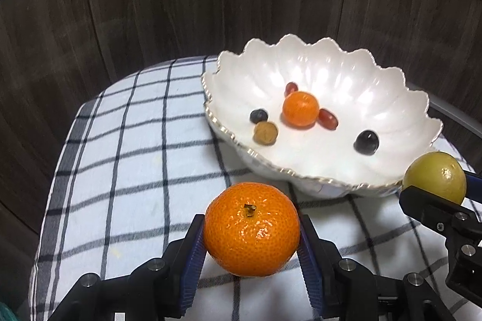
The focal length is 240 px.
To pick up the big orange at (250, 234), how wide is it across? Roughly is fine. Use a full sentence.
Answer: The width of the big orange at (250, 234) is 0.04 meters.
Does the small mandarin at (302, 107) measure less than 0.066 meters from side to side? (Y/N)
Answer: Y
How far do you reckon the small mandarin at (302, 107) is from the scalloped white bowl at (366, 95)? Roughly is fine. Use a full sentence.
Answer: Measured point to point, the small mandarin at (302, 107) and the scalloped white bowl at (366, 95) are 0.14 meters apart.
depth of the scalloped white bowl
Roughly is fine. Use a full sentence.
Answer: The scalloped white bowl appears at a camera distance of 0.32 meters.
